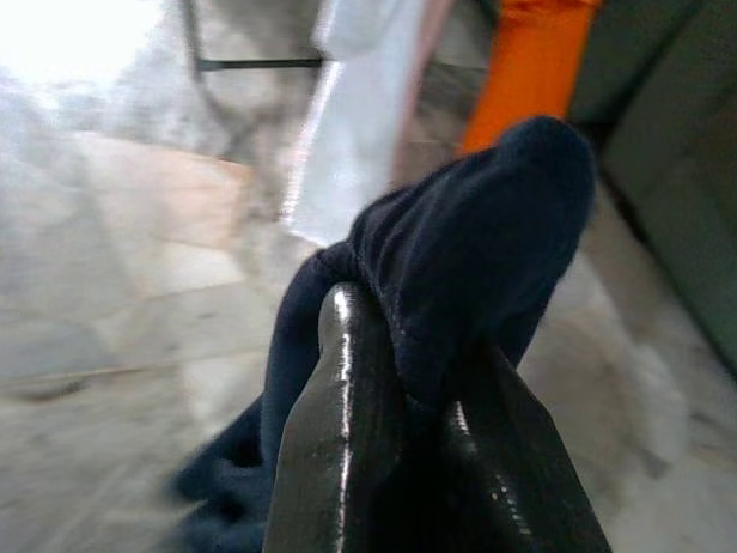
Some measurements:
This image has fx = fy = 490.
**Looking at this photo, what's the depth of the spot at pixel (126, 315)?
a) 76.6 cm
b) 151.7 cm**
a)

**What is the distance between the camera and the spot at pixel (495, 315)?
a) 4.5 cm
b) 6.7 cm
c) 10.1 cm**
b)

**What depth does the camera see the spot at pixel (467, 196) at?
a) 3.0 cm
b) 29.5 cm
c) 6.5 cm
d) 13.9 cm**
c)

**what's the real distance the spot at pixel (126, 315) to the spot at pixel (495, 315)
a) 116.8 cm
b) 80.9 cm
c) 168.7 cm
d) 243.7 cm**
b)

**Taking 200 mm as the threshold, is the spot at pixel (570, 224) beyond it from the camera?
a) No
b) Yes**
a)

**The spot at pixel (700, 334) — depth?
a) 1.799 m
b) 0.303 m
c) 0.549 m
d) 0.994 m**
d)

